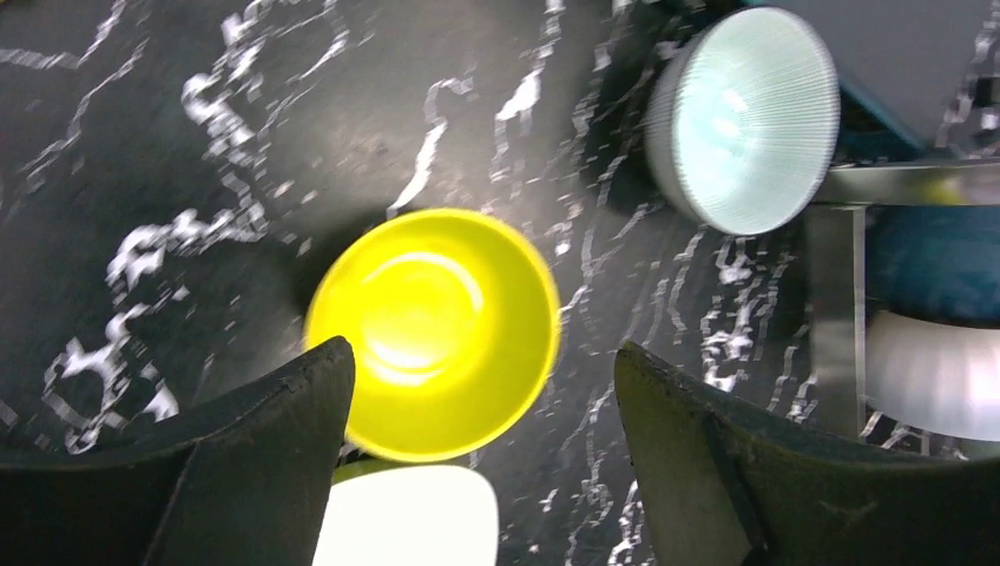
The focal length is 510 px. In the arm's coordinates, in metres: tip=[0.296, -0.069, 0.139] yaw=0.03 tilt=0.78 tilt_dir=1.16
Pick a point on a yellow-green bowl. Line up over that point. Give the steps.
Yellow-green bowl: at (439, 297)
Going straight down, the gripper lands at: (397, 284)
Offset right in the picture ~ 0.022 m
Offset up in the picture ~ -0.009 m
Picture right, in the arm's axes = (cos(yaw), sin(yaw)) = (cos(0.03), sin(0.03)) = (1.000, 0.030)
Picture up, in the arm's axes = (-sin(yaw), cos(yaw)) = (-0.030, 1.000)
Move = offset right * picture right + offset up * picture up = 0.022 * (1.000, 0.030) + (-0.009) * (-0.030, 1.000) = (0.022, -0.008) m
New position = tip + move = (0.296, -0.069) + (0.022, -0.008) = (0.318, -0.077) m
Length of the move = sqrt(0.022**2 + (-0.008)**2) = 0.023 m
Lined up before the move (within 0.02 m)? 0.023 >= 0.02, so no
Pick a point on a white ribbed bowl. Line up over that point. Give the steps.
White ribbed bowl: at (744, 105)
Going straight down, the gripper lands at: (397, 284)
Offset right in the picture ~ 0.189 m
Offset up in the picture ~ 0.091 m
Picture right, in the arm's axes = (cos(yaw), sin(yaw)) = (cos(0.03), sin(0.03)) = (1.000, 0.030)
Picture up, in the arm's axes = (-sin(yaw), cos(yaw)) = (-0.030, 1.000)
Move = offset right * picture right + offset up * picture up = 0.189 * (1.000, 0.030) + 0.091 * (-0.030, 1.000) = (0.186, 0.097) m
New position = tip + move = (0.296, -0.069) + (0.186, 0.097) = (0.482, 0.028) m
Length of the move = sqrt(0.186**2 + 0.097**2) = 0.210 m
Lined up before the move (within 0.02 m)? 0.210 >= 0.02, so no
